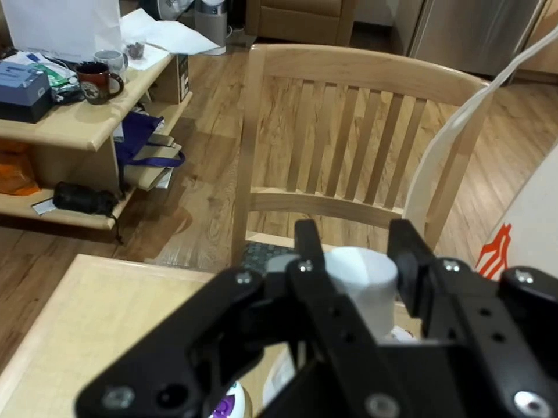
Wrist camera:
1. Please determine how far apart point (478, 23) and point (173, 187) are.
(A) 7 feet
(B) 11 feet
(A) 7 feet
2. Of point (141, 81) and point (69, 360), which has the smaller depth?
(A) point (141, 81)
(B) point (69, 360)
(B) point (69, 360)
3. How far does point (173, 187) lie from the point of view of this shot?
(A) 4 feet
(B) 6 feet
(B) 6 feet
